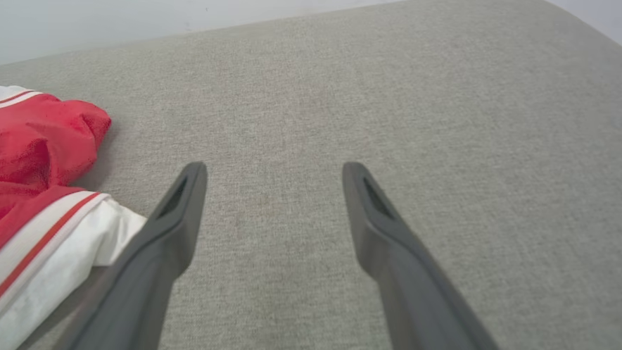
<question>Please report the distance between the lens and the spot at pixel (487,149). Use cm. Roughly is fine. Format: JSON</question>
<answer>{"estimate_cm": 23}</answer>
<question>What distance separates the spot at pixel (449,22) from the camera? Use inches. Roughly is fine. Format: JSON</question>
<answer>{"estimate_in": 14}</answer>
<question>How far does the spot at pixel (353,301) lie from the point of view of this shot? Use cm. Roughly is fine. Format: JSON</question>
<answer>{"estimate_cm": 17}</answer>
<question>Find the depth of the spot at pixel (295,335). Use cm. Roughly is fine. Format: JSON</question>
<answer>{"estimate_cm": 16}</answer>
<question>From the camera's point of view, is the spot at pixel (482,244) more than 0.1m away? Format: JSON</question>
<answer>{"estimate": true}</answer>
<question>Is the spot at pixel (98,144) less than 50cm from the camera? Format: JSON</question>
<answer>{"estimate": true}</answer>
